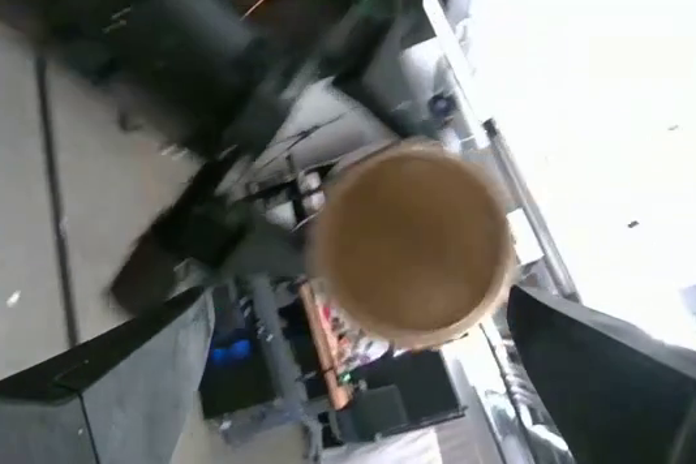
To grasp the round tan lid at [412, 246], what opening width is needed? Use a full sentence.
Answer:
To grasp the round tan lid at [412, 246], the gripper must open about 5.8 centimeters.
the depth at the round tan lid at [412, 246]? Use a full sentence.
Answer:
Relative to the camera, the round tan lid at [412, 246] sits at a depth of 12.6 centimeters.
